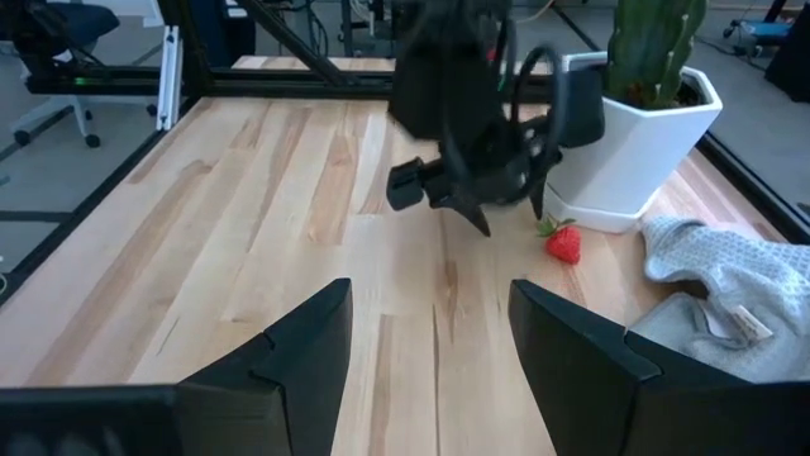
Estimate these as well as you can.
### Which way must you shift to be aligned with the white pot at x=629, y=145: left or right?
Hmm, right.

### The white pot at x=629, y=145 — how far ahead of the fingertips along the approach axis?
The white pot at x=629, y=145 is 242 mm ahead.

